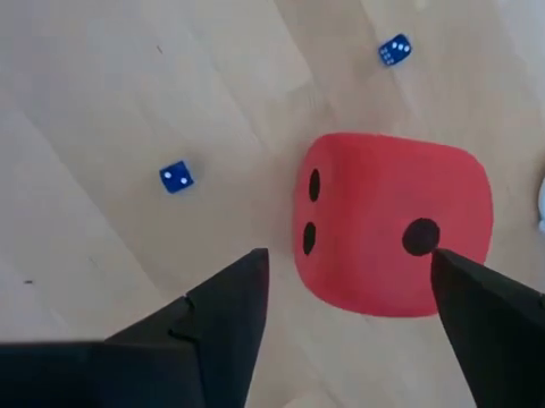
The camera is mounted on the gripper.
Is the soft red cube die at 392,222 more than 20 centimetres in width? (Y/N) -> N
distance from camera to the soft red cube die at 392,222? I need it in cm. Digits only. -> 15.6
